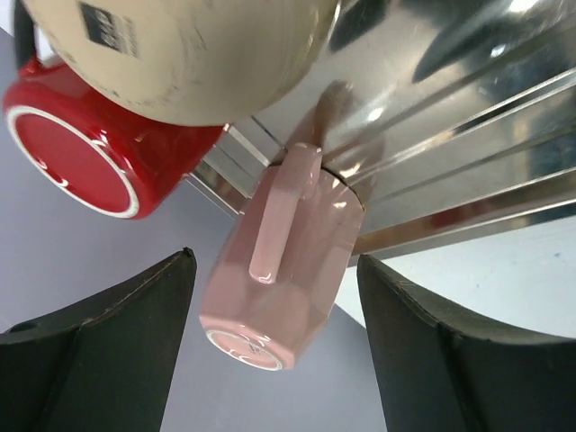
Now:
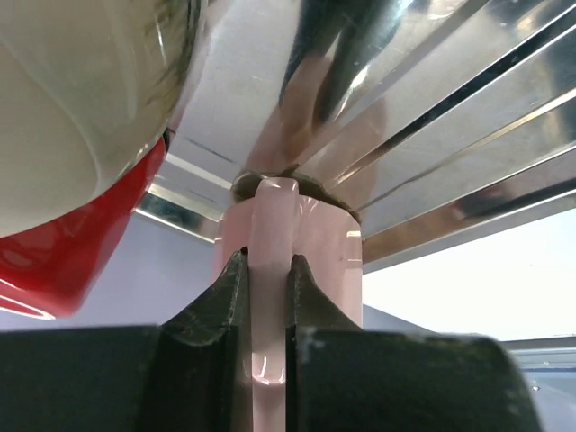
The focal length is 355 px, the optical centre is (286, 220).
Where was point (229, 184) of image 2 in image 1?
[267, 161]
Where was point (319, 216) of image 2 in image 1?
[335, 198]
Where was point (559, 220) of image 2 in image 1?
[503, 246]
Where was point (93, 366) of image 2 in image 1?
on the gripper
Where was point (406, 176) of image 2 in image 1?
[404, 185]
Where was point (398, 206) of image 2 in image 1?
[392, 209]
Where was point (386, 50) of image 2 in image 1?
[414, 90]
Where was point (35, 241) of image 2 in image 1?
[155, 147]
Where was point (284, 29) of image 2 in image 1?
[354, 59]
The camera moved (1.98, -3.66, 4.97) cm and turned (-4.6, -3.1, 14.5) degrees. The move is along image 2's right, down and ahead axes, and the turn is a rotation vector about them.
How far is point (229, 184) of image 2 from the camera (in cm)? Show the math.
In image 1: (267, 161)
Lens distortion: small
With the camera's turn undone = (267, 161) rotated by (4.6, 3.1, -14.5) degrees = (268, 136)
Disparity in y = 136 - 184 = -48 px
Pixels from centre = 136 - 220 = -84 px
Depth = (focal length × move down - pixels from centre × move ahead) / disparity = (355 × (-3.66) - (-84) × 4.97) / (-48) = (-1299.3 - (-417.48)) / (-48) = -881.82 / (-48) = 18.4 cm
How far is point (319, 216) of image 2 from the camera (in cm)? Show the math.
In image 1: (335, 198)
Lens distortion: small
With the camera's turn undone = (335, 198) rotated by (4.6, 3.1, -14.5) degrees = (344, 155)
Disparity in y = 155 - 216 = -61 px
Pixels from centre = 155 - 220 = -65 px
Depth = (focal length × move down - pixels from centre × move ahead) / disparity = (355 × (-3.66) - (-65) × 4.97) / (-61) = (-1299.3 - (-323.05)) / (-61) = -976.25 / (-61) = 16.0 cm
